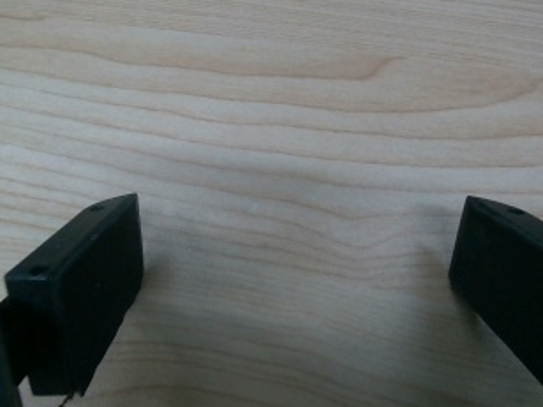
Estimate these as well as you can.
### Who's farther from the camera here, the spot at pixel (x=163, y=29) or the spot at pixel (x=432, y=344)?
the spot at pixel (x=163, y=29)

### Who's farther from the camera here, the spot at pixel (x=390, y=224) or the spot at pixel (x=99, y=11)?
the spot at pixel (x=99, y=11)

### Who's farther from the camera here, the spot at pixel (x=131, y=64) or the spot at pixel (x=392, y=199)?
the spot at pixel (x=131, y=64)

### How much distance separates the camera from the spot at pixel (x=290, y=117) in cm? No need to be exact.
13 centimeters

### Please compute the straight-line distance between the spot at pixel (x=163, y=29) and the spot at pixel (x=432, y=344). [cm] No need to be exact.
14 centimeters

